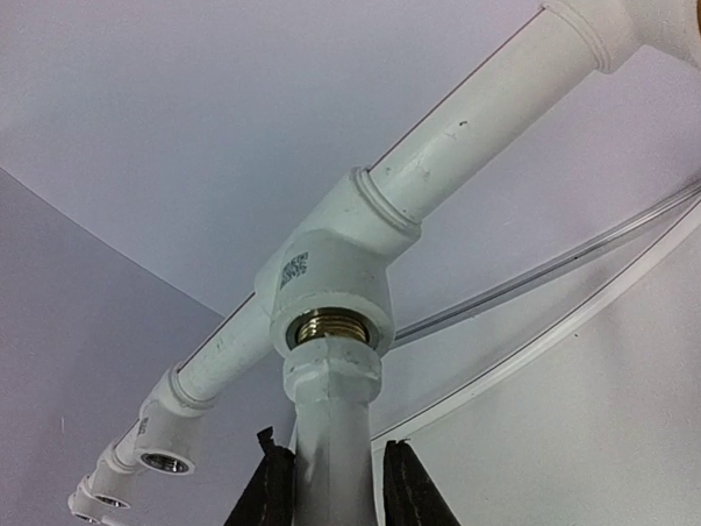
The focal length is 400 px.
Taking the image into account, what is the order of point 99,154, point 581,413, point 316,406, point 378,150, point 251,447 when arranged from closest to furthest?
point 316,406 → point 581,413 → point 378,150 → point 99,154 → point 251,447

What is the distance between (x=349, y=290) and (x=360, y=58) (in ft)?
1.21

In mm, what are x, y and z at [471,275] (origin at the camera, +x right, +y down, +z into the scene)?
(194, 20, 623)

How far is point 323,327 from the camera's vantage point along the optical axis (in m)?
0.11

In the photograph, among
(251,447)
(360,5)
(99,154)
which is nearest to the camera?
(360,5)

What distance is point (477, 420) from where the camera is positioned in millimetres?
500

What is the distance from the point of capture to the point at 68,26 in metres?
0.40

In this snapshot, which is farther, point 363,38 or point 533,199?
point 533,199

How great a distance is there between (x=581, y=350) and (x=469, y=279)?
0.24m

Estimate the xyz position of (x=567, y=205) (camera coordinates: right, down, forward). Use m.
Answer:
(0.294, -0.077, 0.484)

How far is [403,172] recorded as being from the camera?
119 millimetres

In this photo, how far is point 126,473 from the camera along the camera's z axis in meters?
0.27

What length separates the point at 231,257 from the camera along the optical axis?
2.330 feet

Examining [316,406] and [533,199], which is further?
[533,199]

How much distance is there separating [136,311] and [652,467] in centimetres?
90.4

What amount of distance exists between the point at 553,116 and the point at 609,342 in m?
0.27

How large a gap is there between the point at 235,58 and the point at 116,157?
0.30 meters

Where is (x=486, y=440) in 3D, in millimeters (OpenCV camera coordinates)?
(178, 229, 466)

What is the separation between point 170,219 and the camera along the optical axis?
66.3 cm

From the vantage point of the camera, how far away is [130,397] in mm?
683

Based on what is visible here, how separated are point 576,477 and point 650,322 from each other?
0.19 metres

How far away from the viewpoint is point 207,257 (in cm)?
72.6

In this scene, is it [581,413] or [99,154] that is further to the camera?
[99,154]
